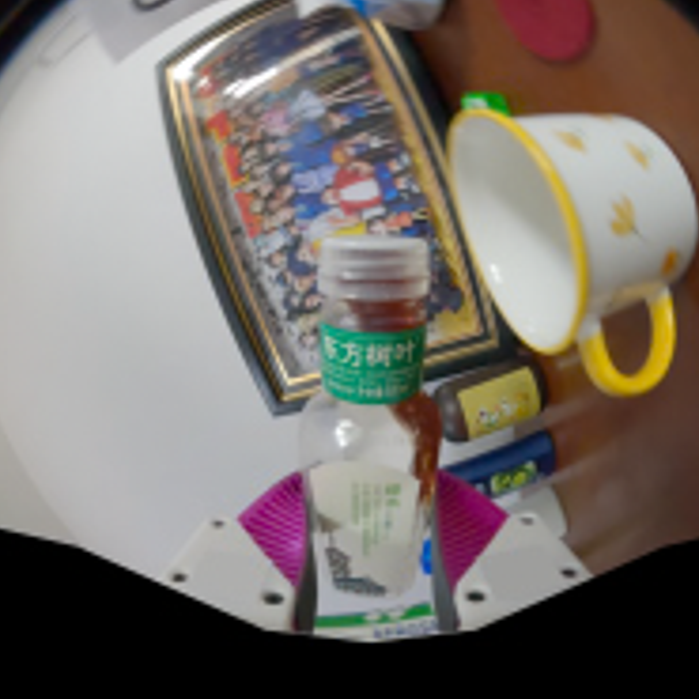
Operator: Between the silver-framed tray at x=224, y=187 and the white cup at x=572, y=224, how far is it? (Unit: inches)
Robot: About 16.4 in apart.
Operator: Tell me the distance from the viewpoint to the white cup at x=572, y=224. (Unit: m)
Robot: Approximately 0.068 m.
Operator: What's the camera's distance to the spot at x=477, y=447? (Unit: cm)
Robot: Roughly 47.2 cm.
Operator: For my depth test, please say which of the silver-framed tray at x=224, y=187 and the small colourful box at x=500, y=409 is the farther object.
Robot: The farther one is the silver-framed tray.
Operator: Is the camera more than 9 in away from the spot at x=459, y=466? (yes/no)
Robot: Yes.
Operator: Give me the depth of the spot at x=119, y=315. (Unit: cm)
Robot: About 50.2 cm from the camera.
